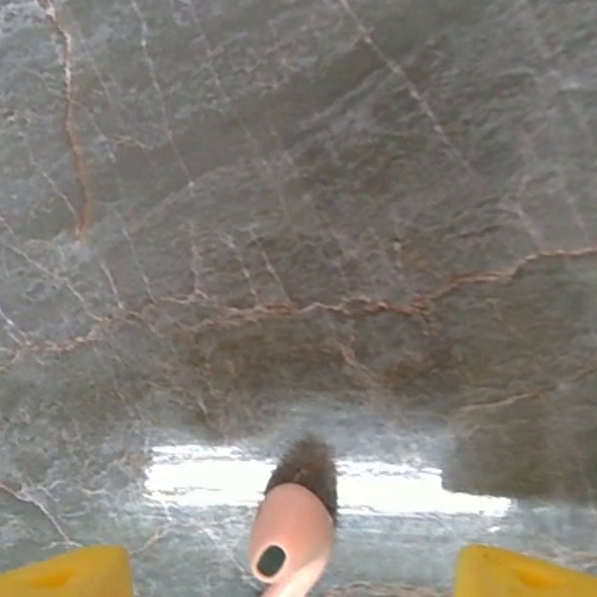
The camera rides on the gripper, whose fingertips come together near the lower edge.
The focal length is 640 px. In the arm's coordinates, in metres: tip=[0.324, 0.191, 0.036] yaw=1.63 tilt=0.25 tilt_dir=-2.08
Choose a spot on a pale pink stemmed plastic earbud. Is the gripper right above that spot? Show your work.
Pale pink stemmed plastic earbud: at (291, 534)
Where the gripper would land: (308, 521)
Gap right in the image ≈ -0.003 m
Gap up in the image ≈ -0.002 m
Image right, in the arm's axes = (cos(yaw), sin(yaw)) = (cos(1.63), sin(1.63)) = (-0.059, 0.998)
Image up, in the arm's axes = (-sin(yaw), cos(yaw)) = (-0.998, -0.059)
Move = gap right · image right + gap up · image up = -0.003 · (-0.059, 0.998) + (-0.002) · (-0.998, -0.059) = (0.002, -0.003) m
New position = tip + move = (0.324, 0.191) + (0.002, -0.003) = (0.326, 0.188) m
Length of the move = √(0.002² + (-0.003)²) = 0.004 m
Lined up (within 0.02 m)? 0.004 < 0.02, so yes
